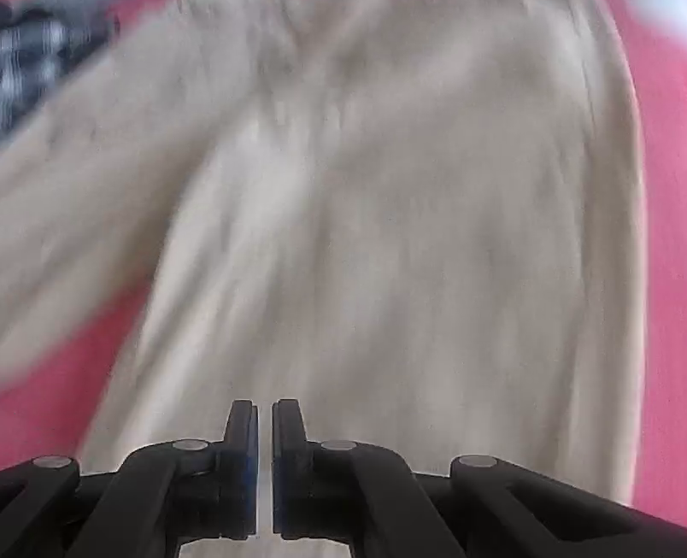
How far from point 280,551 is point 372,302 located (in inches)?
4.39

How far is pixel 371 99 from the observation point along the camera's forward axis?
1.159 feet

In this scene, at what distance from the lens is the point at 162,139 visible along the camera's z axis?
400 millimetres

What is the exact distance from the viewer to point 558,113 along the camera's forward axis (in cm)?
32.9

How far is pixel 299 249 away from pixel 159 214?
109 mm

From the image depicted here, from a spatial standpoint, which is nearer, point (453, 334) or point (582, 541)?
point (582, 541)

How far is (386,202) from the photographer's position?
1.008 feet

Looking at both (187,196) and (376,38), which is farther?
(376,38)

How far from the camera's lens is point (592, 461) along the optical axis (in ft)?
0.69

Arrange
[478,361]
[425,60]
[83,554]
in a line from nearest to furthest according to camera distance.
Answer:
[83,554] < [478,361] < [425,60]

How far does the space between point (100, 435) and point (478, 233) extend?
7.45 inches

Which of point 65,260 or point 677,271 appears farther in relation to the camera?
point 65,260

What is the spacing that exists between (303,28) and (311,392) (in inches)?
12.06

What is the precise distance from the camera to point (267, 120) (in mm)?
348

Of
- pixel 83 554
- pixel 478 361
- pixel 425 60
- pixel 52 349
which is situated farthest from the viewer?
pixel 425 60

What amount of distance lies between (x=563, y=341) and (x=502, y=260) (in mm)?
49

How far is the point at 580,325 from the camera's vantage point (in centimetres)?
24.7

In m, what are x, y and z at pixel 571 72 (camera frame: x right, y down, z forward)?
(0.136, -0.119, 0.343)

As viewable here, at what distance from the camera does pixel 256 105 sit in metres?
0.36

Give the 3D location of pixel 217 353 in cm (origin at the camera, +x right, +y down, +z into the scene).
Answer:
(-5.3, 3.2, 26.6)

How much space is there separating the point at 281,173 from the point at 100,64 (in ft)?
0.87

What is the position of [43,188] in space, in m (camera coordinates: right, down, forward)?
(-0.204, -0.062, 0.397)

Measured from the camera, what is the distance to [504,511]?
0.08 metres
